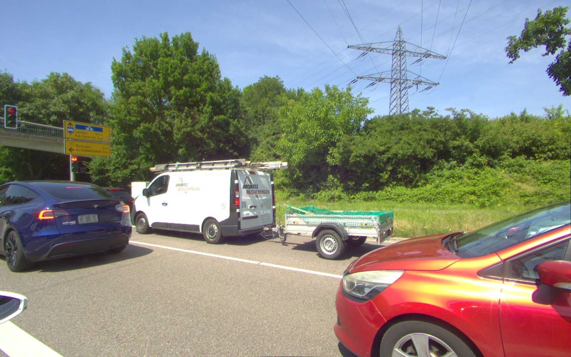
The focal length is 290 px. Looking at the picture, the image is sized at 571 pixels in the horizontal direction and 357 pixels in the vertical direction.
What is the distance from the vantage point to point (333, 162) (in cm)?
1844

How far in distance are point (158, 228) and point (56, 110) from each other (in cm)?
3103

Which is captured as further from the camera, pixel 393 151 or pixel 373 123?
pixel 373 123

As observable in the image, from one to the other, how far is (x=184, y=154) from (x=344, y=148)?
43.7 feet

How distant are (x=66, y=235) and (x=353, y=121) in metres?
18.8

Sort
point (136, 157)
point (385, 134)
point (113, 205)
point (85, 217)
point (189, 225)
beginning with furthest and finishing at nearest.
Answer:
point (136, 157) > point (385, 134) > point (189, 225) > point (113, 205) > point (85, 217)

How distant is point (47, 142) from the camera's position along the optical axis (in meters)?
29.1

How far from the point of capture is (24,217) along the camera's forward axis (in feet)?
16.6

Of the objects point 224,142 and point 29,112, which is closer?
point 224,142

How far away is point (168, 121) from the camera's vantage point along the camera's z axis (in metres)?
26.9

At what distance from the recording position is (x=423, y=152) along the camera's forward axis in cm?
1764

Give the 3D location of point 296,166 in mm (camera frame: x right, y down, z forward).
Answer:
(721, -1174, 20390)

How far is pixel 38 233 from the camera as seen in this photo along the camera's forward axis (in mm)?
4952

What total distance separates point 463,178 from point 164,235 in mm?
15968

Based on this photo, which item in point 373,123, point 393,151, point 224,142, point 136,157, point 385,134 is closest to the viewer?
point 393,151

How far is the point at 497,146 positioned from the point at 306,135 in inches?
452

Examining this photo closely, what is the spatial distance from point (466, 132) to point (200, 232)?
673 inches

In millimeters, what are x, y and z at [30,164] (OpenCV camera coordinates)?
(-29370, -2144, 33586)

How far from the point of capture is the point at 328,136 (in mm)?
18968

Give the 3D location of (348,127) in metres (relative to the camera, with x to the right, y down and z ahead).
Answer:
(4.13, -3.52, 19.09)

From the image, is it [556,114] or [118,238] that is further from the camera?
[556,114]

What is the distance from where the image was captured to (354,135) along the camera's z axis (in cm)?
1916

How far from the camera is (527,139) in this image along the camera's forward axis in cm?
1725
